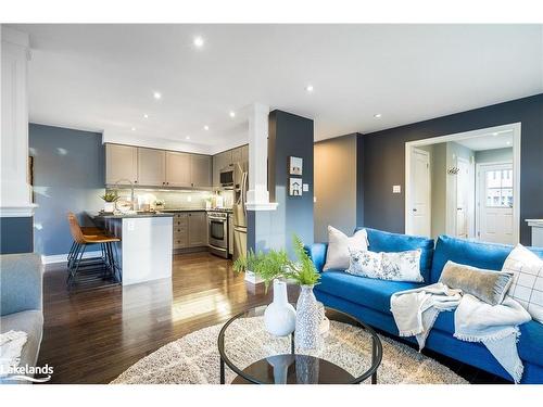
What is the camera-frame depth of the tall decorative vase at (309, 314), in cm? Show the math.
Edge pixels: (307, 285), (307, 352)
Real size parallel to the image plane ≈ 33.9 cm
Size in the image = 352 - 285 = 67 px
Focal length ≈ 260 px
Depth = focal length × real size / size in the image = 260 × 33.9 / 67 = 131.6 cm
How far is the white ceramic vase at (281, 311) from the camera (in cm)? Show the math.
Edge pixels: (279, 279), (279, 337)
Real size parallel to the image plane ≈ 30.1 cm
Size in the image = 337 - 279 = 58 px
Depth = focal length × real size / size in the image = 260 × 30.1 / 58 = 134.9 cm
